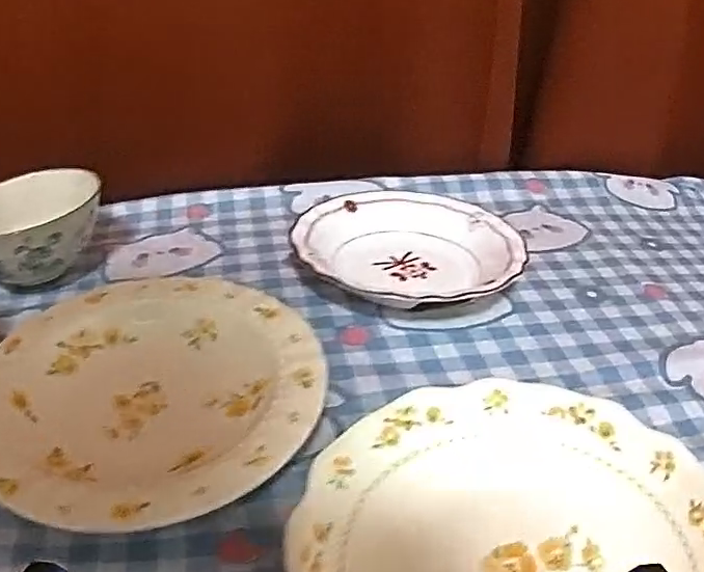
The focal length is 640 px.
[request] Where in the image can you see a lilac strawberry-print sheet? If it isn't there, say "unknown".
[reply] unknown
